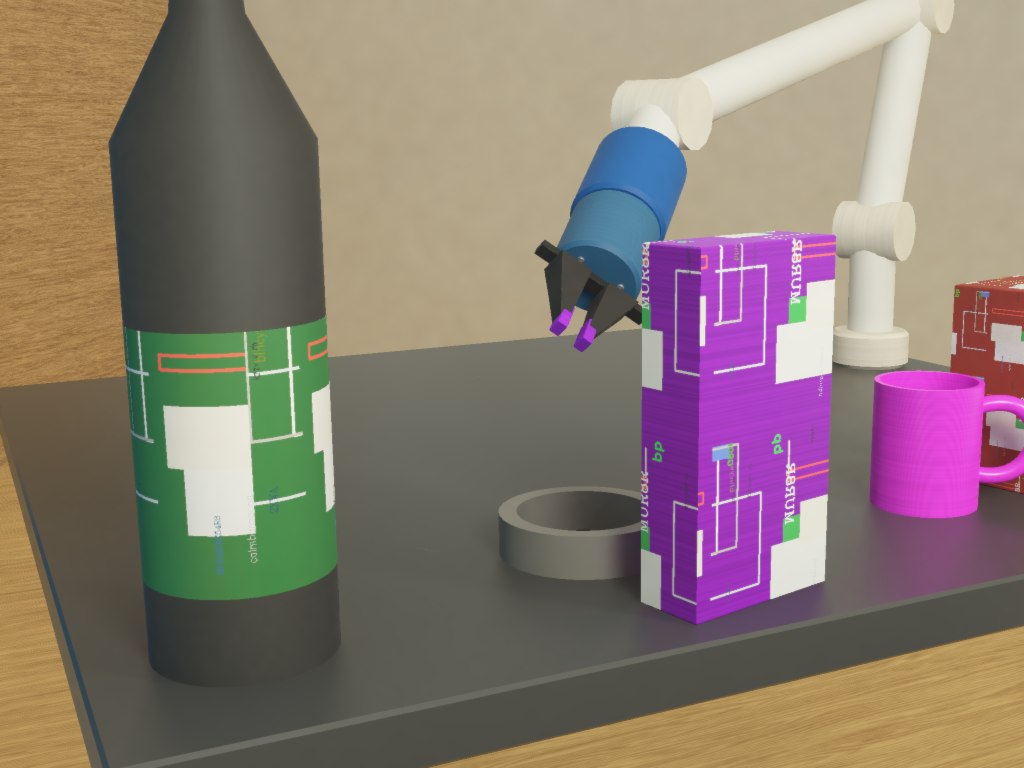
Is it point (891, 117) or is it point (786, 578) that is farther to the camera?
point (891, 117)

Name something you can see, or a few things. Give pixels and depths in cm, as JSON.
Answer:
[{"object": "mug", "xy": [933, 443], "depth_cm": 75.3}]

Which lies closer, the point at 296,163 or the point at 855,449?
the point at 296,163

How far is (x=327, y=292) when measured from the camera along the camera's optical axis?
4763 millimetres

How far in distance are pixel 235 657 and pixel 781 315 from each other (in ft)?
0.980

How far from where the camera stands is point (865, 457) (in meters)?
0.904

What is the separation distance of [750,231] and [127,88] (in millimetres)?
2217

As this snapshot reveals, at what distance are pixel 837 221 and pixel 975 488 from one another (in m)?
0.508

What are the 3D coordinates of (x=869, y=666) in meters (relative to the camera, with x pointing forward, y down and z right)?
(2.349, 0.528, 0.669)

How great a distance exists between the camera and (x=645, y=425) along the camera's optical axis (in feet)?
2.009

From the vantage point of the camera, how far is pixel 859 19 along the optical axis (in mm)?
1161

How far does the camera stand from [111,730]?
50.7 cm

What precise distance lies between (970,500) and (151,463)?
49.3 cm

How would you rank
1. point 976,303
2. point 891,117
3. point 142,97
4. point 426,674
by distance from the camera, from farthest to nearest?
point 891,117, point 976,303, point 426,674, point 142,97

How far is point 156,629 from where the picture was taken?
21.80 inches

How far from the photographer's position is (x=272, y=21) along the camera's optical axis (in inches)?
182.03

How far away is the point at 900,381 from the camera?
80.7 centimetres

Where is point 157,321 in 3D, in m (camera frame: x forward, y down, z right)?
(0.517, -0.026, -0.146)
